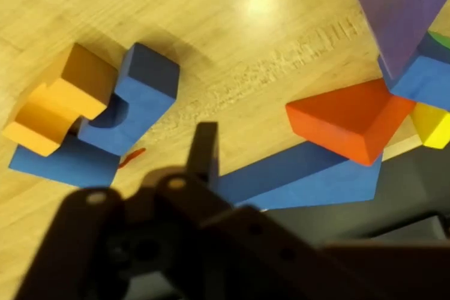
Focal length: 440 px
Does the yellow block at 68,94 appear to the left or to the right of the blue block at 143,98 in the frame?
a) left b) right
a)
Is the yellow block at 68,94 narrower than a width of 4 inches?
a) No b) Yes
b)
